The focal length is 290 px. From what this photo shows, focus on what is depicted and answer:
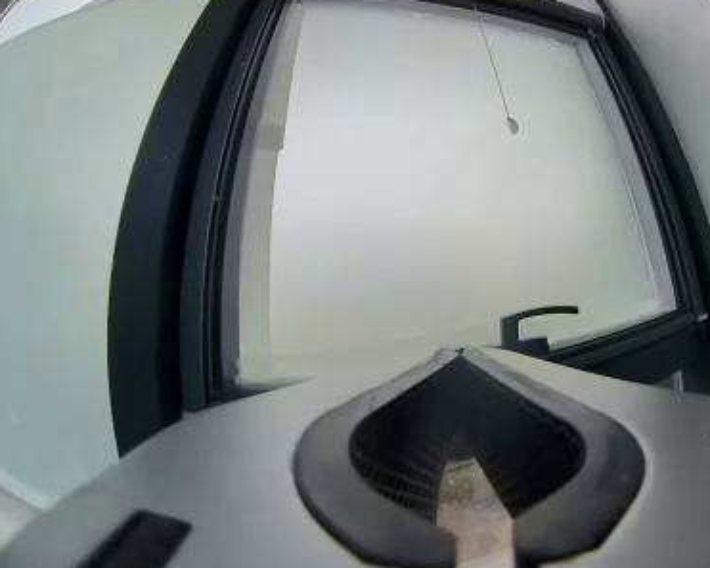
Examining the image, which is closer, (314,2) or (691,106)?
(691,106)

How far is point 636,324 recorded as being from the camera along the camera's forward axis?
1.164ft

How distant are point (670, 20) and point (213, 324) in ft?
3.432

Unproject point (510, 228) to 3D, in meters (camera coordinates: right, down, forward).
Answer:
(0.253, -0.086, 0.424)

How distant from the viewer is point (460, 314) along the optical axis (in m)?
0.410

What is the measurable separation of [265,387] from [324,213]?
0.822ft

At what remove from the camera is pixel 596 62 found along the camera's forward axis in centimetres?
41.3

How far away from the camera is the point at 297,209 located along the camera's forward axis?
44.2cm

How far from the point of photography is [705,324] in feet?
0.973

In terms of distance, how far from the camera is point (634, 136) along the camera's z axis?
1.214 ft

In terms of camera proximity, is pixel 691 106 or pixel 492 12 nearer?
pixel 691 106

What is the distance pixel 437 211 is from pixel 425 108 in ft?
0.687

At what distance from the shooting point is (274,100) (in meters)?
0.462

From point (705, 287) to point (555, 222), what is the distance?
1.136 feet

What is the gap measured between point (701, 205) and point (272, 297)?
0.803 metres

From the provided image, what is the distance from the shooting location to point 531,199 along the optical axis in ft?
1.405

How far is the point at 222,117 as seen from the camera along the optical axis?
0.395 metres

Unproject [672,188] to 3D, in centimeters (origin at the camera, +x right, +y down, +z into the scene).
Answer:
(62.5, -16.3, 32.5)

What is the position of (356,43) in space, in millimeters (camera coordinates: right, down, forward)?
(-31, -478, 473)

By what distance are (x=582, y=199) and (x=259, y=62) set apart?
67.0 centimetres
